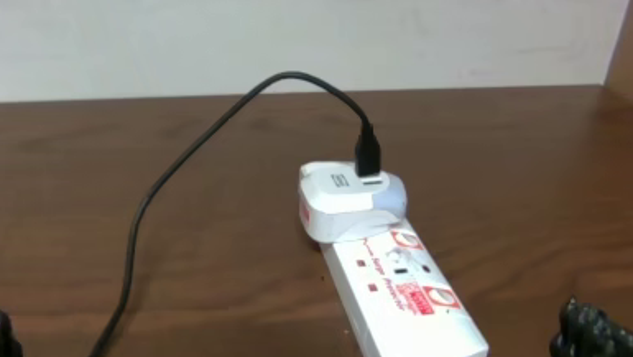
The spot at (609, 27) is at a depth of 682 mm.
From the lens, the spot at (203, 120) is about 550 mm away.
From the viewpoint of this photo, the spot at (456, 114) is 612 mm away.
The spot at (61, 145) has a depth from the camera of 484 mm.
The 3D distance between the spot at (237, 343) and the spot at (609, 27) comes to 620 mm.
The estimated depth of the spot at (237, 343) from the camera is 306 mm.
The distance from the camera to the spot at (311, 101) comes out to 611 mm.
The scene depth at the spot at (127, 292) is 328 mm.
